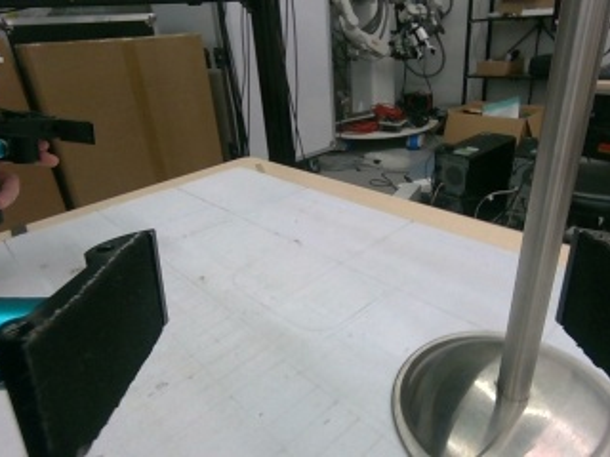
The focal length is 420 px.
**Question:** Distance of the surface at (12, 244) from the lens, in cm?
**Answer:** It's roughly 57.7cm from the lens.

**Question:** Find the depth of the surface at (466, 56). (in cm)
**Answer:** Its depth is about 292.0cm.

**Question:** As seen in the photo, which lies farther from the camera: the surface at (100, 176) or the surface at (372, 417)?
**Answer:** Probably the surface at (100, 176).

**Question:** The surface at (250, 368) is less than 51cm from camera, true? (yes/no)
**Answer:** yes

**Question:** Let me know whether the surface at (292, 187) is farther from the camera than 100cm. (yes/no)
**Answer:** no

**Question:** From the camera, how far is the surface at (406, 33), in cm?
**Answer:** It's roughly 288.7cm from the lens.

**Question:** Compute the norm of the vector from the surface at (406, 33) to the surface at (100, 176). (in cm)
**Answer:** 223.6cm or so.

